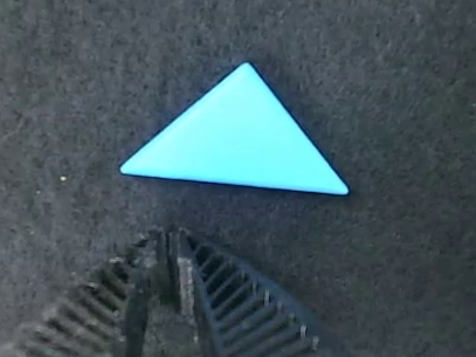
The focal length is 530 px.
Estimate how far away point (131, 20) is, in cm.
11.2
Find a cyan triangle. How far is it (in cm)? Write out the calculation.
Position in the image: (240, 143)
Edges: (234, 184), (245, 62)
Size in the image = sqrt((245 - 234)^2 + (184 - 62)^2) = 122 px
Real size: about 2.5 cm
Distance = focal length * real size / size in the image = 530 * 2.5 / 122 = 10.9 cm
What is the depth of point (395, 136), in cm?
11.6
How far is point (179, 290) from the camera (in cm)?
11.9
